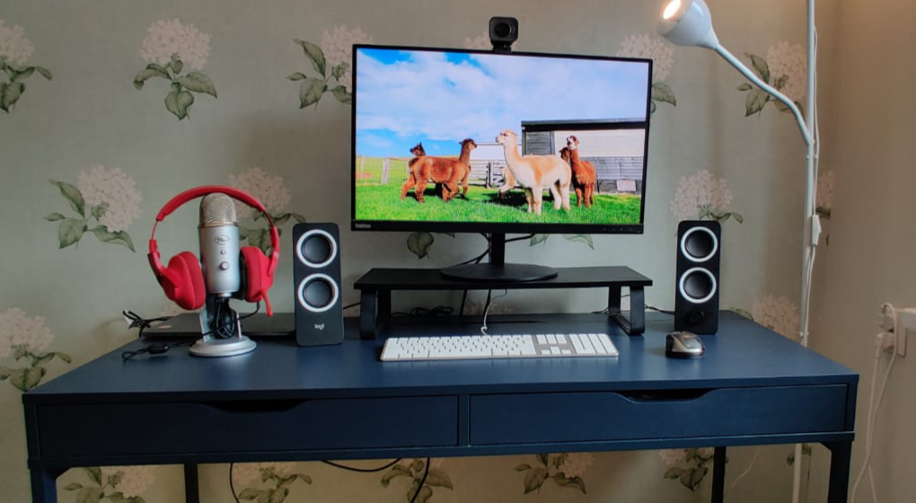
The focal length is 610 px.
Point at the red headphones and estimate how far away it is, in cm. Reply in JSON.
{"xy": [189, 265], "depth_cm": 106.7}
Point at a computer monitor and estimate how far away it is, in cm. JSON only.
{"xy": [499, 144], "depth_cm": 125.7}
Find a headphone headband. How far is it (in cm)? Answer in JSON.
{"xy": [229, 193], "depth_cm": 111.3}
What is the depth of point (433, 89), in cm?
123.1
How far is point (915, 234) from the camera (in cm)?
125.2
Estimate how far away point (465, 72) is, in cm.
123.1
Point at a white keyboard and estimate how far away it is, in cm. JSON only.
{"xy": [497, 347], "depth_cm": 108.9}
